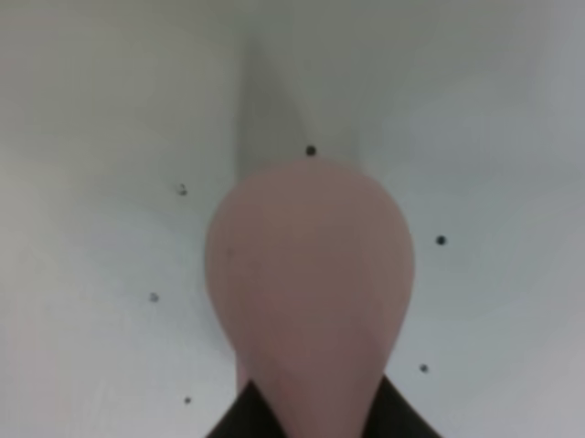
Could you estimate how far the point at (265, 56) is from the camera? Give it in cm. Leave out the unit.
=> 12.8
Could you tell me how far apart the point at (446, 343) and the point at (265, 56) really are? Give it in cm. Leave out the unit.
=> 9.1
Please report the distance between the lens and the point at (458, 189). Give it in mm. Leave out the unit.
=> 140
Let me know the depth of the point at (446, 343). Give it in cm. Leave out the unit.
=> 15.5
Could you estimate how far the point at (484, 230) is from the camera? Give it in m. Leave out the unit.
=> 0.144
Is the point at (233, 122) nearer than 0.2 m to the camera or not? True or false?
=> true
